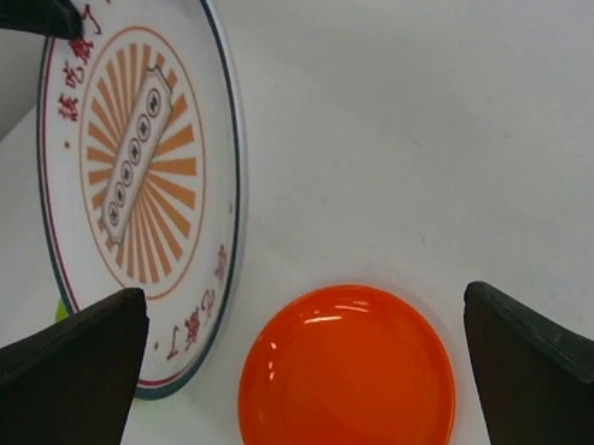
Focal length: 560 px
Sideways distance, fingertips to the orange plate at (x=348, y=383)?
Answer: Right 0.022 meters
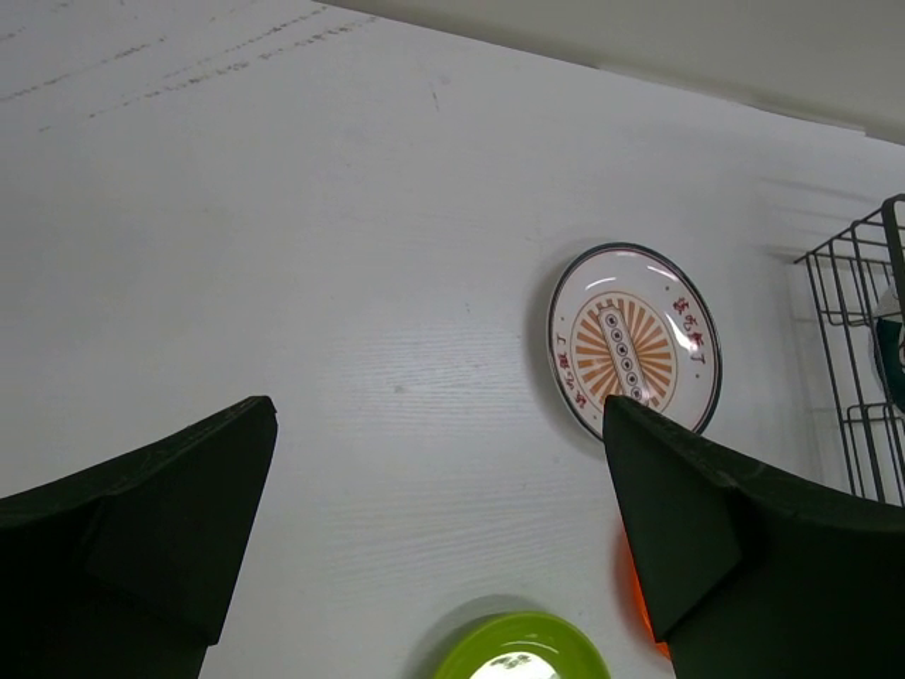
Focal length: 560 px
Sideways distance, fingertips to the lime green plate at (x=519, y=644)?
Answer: Right 0.048 meters
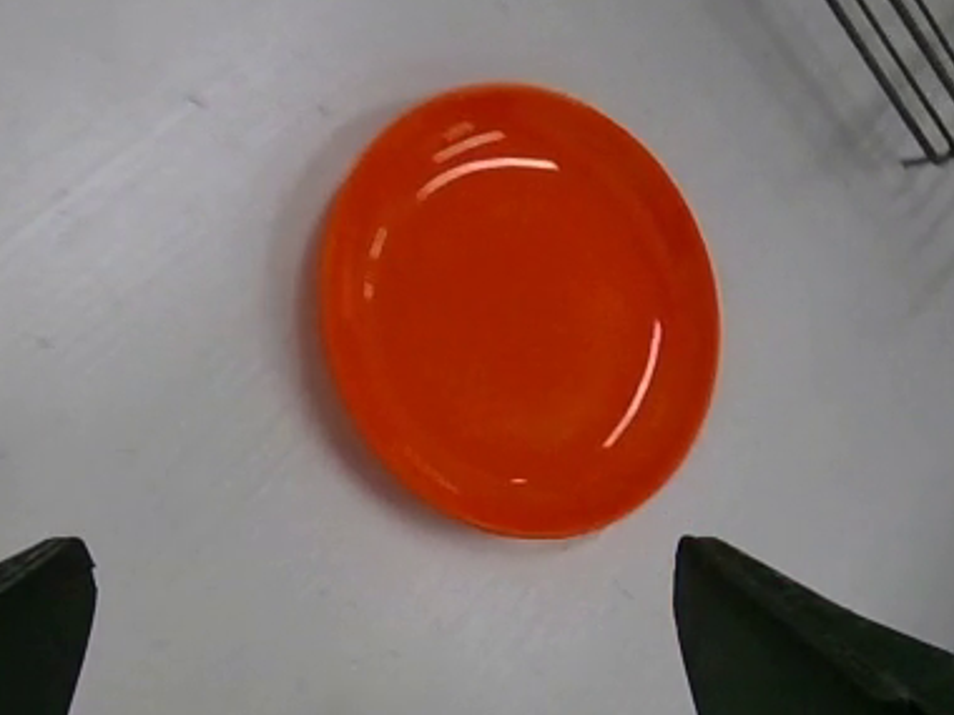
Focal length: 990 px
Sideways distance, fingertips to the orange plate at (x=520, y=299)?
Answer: Right 0.042 meters
